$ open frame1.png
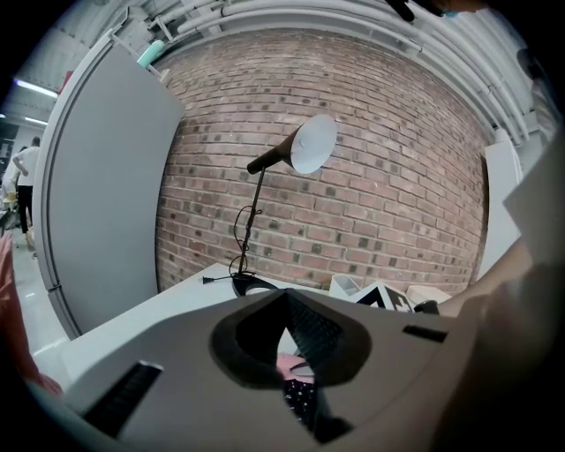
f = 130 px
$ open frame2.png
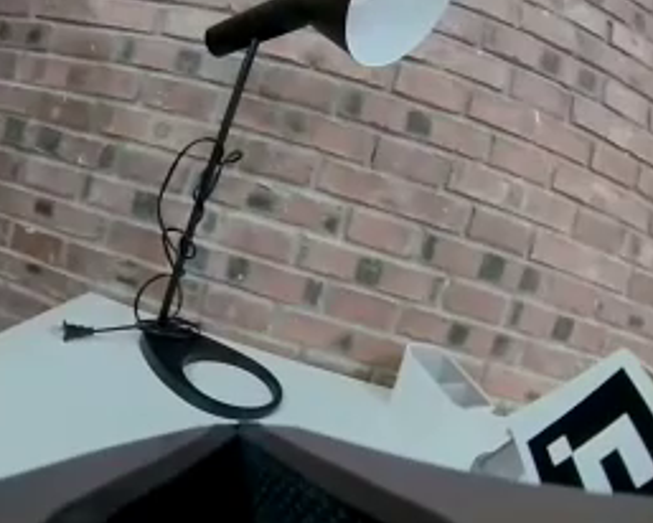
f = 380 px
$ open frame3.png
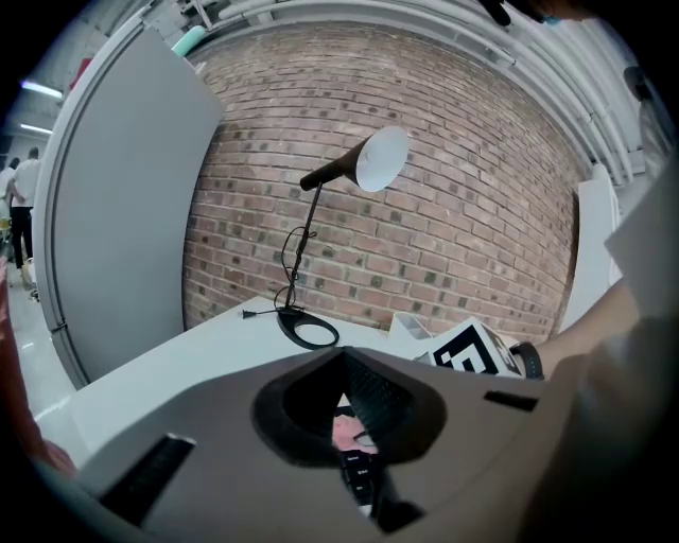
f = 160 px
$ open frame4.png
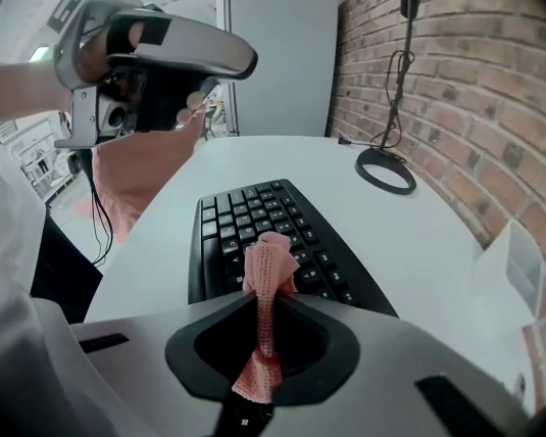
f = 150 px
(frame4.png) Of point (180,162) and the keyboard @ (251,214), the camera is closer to the keyboard @ (251,214).
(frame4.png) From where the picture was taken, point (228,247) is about 0.146 metres away.
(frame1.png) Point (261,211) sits 0.534 metres from the camera.
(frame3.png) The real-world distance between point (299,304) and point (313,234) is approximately 0.260 metres.
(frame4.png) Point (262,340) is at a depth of 0.092 metres.
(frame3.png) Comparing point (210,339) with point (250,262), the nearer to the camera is point (210,339).
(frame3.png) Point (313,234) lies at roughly 0.539 metres from the camera.
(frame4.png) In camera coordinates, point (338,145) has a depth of 0.417 metres.
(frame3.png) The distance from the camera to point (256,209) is 0.536 metres.
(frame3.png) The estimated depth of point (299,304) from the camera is 0.572 metres.
